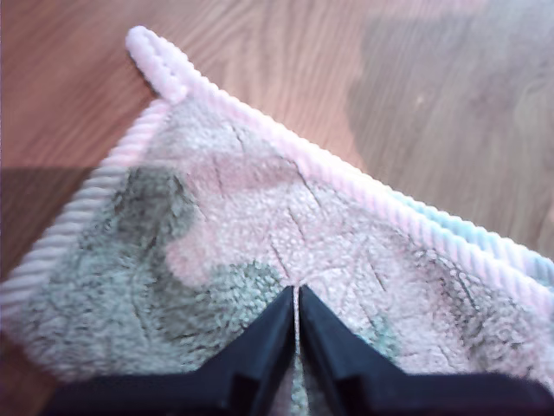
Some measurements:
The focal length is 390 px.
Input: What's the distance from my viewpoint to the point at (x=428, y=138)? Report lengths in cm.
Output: 21.7 centimeters
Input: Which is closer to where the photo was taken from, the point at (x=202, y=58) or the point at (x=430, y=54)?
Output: The point at (x=202, y=58)
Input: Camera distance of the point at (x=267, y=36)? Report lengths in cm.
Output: 21.4 centimeters
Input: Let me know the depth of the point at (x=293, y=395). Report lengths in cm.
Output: 15.8 centimeters
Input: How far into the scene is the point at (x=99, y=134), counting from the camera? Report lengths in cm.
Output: 18.0 centimeters
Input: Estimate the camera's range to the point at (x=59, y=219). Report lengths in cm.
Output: 16.5 centimeters
